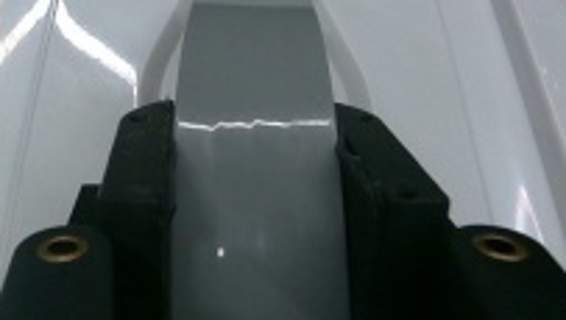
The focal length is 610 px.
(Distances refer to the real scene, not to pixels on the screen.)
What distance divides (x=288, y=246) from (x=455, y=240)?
24 mm

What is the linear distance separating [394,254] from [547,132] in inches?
5.08

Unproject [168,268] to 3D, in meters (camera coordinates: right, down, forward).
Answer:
(-0.016, 0.015, 0.083)

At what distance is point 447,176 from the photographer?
0.616ft

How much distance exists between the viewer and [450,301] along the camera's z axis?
78 mm

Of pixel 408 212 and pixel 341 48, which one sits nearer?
pixel 408 212

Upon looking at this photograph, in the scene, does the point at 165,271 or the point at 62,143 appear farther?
the point at 62,143

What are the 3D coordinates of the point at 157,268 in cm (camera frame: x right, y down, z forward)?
(-1.6, 1.4, 7.8)

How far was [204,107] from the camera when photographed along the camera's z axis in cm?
9.6

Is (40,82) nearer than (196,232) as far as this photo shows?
No

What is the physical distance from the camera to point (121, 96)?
0.176m

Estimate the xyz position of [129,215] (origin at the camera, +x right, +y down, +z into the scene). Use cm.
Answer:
(-1.9, 0.7, 7.5)

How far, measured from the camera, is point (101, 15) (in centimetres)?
18.7

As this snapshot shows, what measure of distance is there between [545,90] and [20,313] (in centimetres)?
17.6

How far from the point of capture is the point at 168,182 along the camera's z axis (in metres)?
0.082

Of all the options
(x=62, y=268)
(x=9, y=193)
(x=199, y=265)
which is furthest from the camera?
(x=9, y=193)

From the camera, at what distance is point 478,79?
0.672 feet

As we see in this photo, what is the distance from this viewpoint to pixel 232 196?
0.091 meters

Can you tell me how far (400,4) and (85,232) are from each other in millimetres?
166

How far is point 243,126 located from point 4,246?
0.295 feet

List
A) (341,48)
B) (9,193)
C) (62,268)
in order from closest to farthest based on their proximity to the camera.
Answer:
(62,268), (9,193), (341,48)

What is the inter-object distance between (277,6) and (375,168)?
2.50 inches

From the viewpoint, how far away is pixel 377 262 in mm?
83
